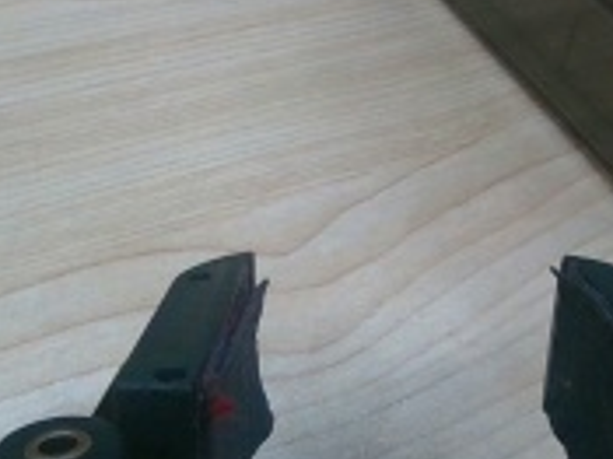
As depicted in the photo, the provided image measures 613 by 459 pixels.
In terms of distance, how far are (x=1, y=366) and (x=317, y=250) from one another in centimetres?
6.6

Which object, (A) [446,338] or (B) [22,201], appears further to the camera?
(B) [22,201]

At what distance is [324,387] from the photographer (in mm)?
142

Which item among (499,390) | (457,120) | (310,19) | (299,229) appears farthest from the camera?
(310,19)

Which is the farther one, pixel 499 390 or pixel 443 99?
pixel 443 99

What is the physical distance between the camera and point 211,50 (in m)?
0.205

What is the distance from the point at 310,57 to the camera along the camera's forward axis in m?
0.204

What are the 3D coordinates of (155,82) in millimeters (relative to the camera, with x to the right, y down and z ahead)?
(-38, -36, 196)

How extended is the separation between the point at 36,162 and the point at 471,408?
0.111 m

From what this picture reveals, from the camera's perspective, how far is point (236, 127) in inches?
7.33

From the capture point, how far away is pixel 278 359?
0.478 feet

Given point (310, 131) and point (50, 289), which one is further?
point (310, 131)

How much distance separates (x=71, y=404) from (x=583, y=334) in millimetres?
93

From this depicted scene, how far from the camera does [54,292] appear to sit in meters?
0.155

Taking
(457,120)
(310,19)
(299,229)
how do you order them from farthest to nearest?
(310,19)
(457,120)
(299,229)

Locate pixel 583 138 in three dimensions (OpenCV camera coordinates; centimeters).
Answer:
(6.8, -2.2, 18.6)

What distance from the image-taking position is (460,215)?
0.170m

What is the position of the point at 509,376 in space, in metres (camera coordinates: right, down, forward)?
(0.039, 0.028, 0.144)

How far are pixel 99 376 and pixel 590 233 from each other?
0.108 meters

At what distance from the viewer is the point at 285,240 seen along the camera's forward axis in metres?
0.164

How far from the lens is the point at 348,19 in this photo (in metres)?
0.215

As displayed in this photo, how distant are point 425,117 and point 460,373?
2.84 inches

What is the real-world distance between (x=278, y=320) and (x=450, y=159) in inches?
2.38
